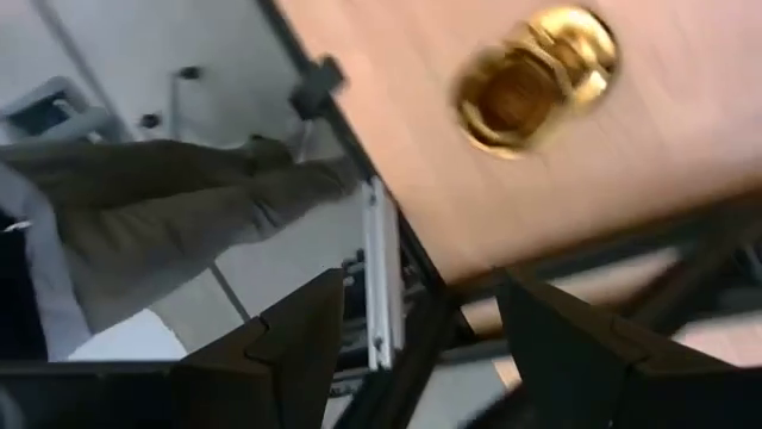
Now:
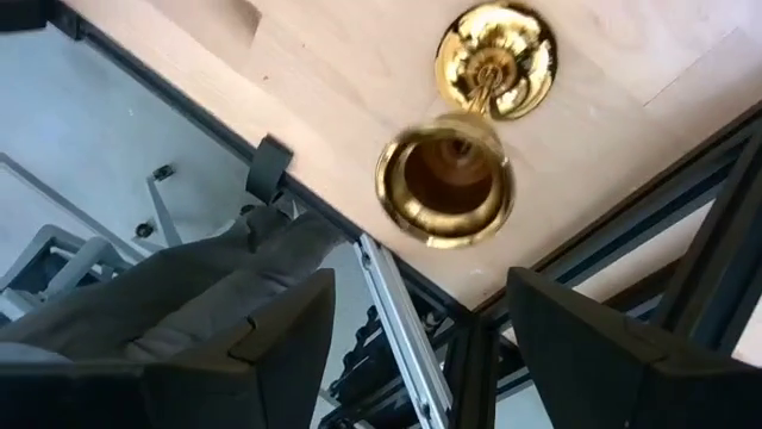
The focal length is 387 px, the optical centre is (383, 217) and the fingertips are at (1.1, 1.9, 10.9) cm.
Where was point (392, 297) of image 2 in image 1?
[384, 248]
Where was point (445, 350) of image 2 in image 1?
[410, 307]
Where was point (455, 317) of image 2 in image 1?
[428, 284]
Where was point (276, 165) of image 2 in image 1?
[325, 84]
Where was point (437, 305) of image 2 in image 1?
[417, 267]
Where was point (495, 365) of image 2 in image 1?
[449, 333]
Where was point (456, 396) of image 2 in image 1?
[407, 344]
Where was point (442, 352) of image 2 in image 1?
[407, 306]
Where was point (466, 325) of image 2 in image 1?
[434, 294]
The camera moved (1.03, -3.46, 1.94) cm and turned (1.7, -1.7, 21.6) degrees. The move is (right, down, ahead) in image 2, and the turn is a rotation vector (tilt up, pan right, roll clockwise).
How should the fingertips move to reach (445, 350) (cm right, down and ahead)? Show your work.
In image 1: (410, 307)
Lens distortion: small
Corrected for the turn = (410, 307) rotated by (-1.7, 1.7, -21.6) degrees = (455, 301)
Shift in y = 301 - 350 = -49 px
Pixels from centre = 301 - 217 = 84 px
Depth = (focal length * move down - pixels from centre * move ahead) / shift = (387 * (-3.46) - 84 * 1.94) / (-49) = (-1339.02 - 162.96) / (-49) = -1501.98 / (-49) = 30.7 cm
Right of the camera = (x - centre x) * depth / focal length = (445 - 383) * 30.7 / 387 = 4.9 cm
Down from the camera = (y - centre y) * depth / focal length = (350 - 217) * 30.7 / 387 = 10.6 cm
From the fingertips = (right, down, depth) - fingertips = (4.9, 10.6, 30.7) - (1.1, 1.9, 10.9) = (3.8, 8.7, 19.8) cm
Between the fingers? no
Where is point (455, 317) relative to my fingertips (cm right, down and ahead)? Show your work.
In image 1: (428, 284)
Lens distortion: small
Corrected for the turn = (428, 284) rotated by (-1.7, 1.7, -21.6) degrees = (464, 272)
Shift in y = 272 - 317 = -45 px
Pixels from centre = 272 - 217 = 55 px
Depth = (focal length * move down - pixels from centre * move ahead) / shift = (387 * (-3.46) - 55 * 1.94) / (-45) = (-1339.02 - 106.7) / (-45) = -1445.72 / (-45) = 32.1 cm
Right of the camera = (x - centre x) * depth / focal length = (455 - 383) * 32.1 / 387 = 6.0 cm
Down from the camera = (y - centre y) * depth / focal length = (317 - 217) * 32.1 / 387 = 8.3 cm
From the fingertips = (right, down, depth) - fingertips = (6.0, 8.3, 32.1) - (1.1, 1.9, 10.9) = (4.9, 6.4, 21.2) cm
Between the fingers? no
